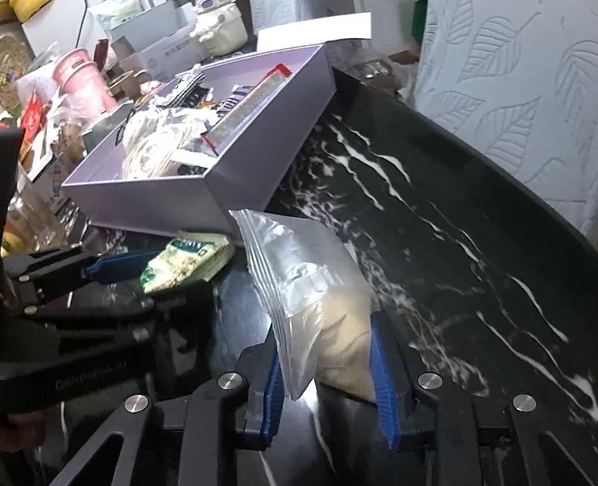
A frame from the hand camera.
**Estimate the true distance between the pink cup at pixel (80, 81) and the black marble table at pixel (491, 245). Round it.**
62cm

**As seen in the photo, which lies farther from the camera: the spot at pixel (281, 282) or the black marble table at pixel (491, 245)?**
the black marble table at pixel (491, 245)

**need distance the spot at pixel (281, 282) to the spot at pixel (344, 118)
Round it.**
21cm

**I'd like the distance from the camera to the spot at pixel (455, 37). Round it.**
38cm

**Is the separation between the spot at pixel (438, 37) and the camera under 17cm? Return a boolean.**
false

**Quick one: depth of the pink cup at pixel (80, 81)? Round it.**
40cm

